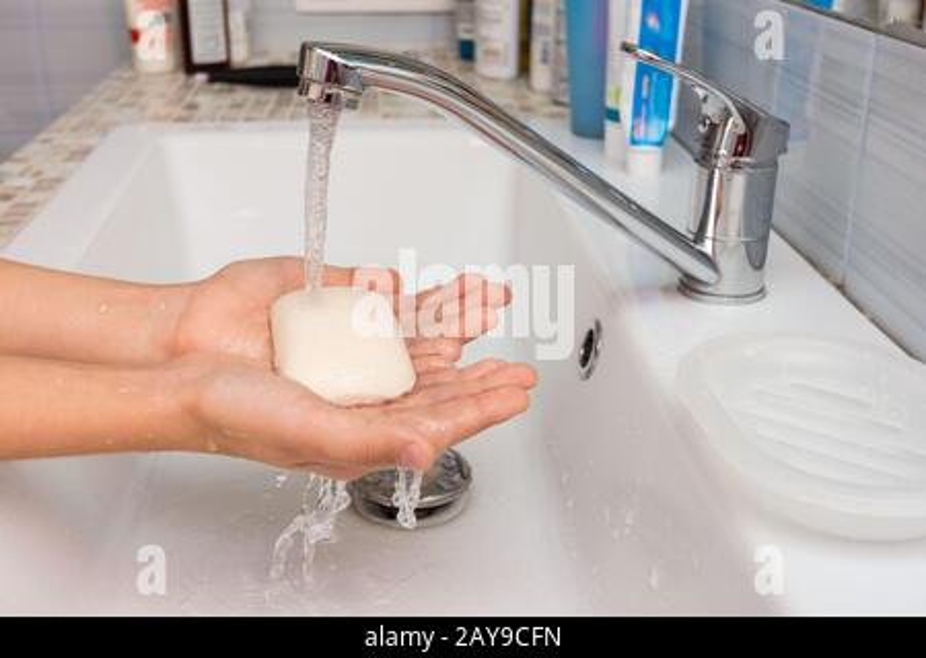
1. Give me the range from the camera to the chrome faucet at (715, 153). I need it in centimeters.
77.1 cm
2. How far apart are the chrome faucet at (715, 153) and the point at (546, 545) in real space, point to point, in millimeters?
210 mm
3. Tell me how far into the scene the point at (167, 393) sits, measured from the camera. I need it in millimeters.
693 mm
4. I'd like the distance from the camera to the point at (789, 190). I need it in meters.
0.881 m
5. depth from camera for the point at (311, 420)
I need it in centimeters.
66.3 cm
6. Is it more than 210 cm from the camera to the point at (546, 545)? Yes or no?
no
